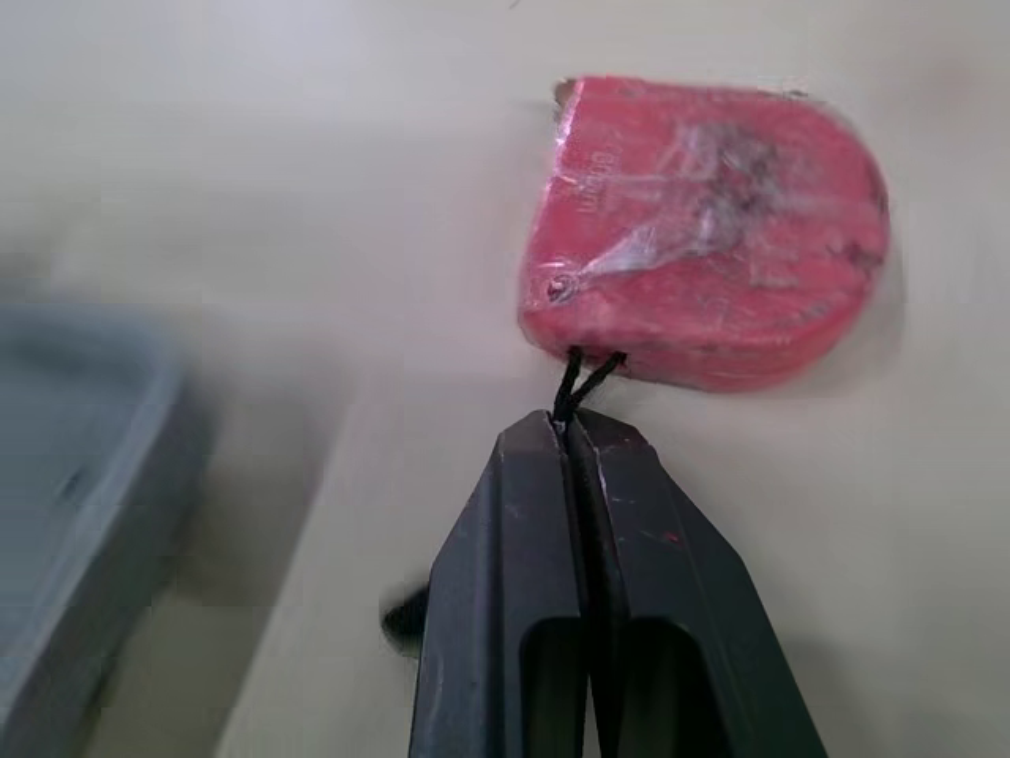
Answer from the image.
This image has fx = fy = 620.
To grasp the tape measure, the gripper must open about 53 millimeters.
The camera sees the tape measure at a depth of 94 millimeters.
